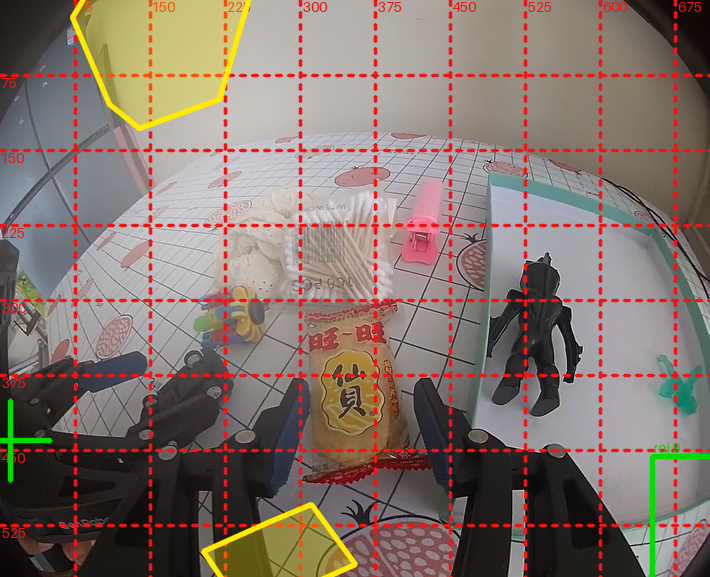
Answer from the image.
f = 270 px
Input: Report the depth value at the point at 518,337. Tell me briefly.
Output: 12.5 cm from the camera.
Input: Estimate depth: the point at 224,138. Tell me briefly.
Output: 65.9 cm, roughly.
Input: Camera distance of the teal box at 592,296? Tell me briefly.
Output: About 15.0 cm.
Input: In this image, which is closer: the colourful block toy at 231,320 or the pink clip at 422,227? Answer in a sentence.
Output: It's the colourful block toy.
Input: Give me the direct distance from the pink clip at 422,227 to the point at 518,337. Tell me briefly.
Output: About 10.1 cm apart.
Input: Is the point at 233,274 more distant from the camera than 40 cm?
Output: no
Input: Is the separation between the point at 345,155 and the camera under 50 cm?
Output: yes
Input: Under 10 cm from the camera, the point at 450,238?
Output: no
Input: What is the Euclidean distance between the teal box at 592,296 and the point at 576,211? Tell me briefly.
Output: Somewhere around 11.8 cm.
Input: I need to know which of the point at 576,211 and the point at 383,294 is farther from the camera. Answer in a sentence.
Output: The point at 576,211 lies farther out.
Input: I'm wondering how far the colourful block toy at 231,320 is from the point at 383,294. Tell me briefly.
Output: Around 9.2 cm.
